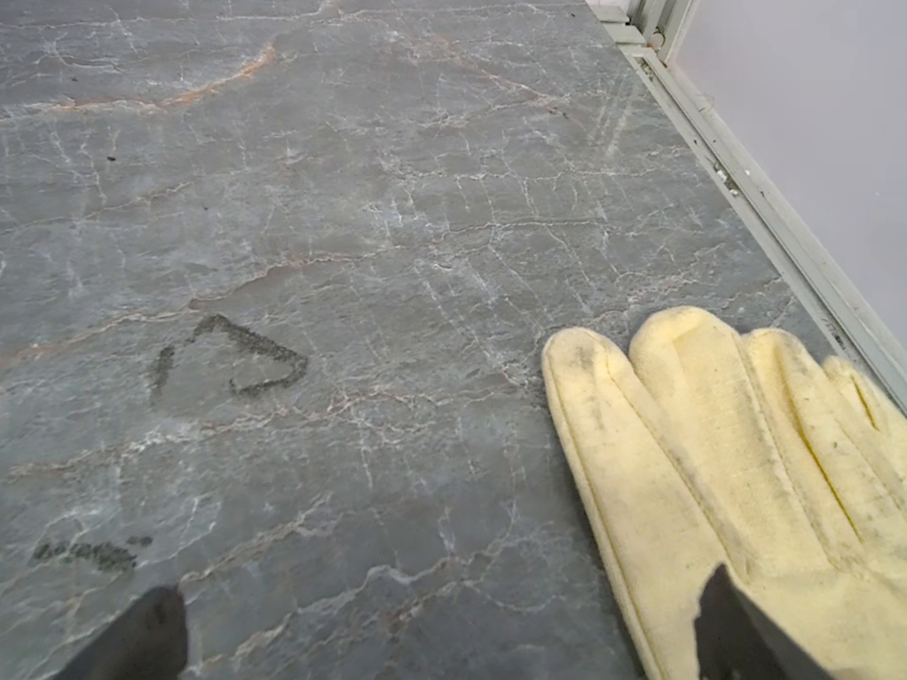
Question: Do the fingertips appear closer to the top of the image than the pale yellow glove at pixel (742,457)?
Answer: No.

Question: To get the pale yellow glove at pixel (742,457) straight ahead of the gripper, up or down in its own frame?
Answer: Shift down.

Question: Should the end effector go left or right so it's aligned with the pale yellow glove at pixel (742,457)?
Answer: The pale yellow glove at pixel (742,457)? right.

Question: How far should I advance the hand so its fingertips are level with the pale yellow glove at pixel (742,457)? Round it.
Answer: Still 8 centimeters.

